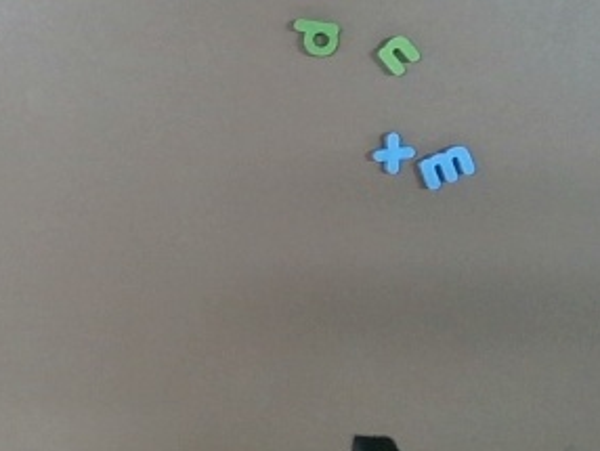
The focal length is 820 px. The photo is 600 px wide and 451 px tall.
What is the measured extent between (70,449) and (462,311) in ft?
1.06

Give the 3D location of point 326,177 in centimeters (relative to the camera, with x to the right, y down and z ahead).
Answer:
(1.8, -3.7, 61.9)

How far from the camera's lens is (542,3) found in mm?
619

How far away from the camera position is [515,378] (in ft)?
2.21

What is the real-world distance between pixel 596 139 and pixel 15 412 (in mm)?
488

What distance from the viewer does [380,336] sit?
650 millimetres

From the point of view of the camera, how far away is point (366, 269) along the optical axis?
0.64 metres

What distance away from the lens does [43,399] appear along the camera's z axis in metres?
0.62

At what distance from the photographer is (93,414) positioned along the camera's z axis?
62.7cm

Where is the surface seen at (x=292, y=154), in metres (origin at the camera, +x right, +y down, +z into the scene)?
(-0.007, -0.053, 0.612)

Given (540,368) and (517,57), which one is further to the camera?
(540,368)

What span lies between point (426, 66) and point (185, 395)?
0.31m

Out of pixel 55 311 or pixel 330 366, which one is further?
pixel 330 366

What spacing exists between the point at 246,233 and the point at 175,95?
0.384ft

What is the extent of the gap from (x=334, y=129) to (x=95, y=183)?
18.3cm

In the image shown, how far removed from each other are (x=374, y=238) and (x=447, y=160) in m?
0.08

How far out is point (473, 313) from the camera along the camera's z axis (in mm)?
657

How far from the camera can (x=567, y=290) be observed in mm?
665

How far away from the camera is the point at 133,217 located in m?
0.60

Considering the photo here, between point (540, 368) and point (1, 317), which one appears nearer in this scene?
point (1, 317)

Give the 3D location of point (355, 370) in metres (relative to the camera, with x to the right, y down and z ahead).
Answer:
(0.040, 0.111, 0.652)
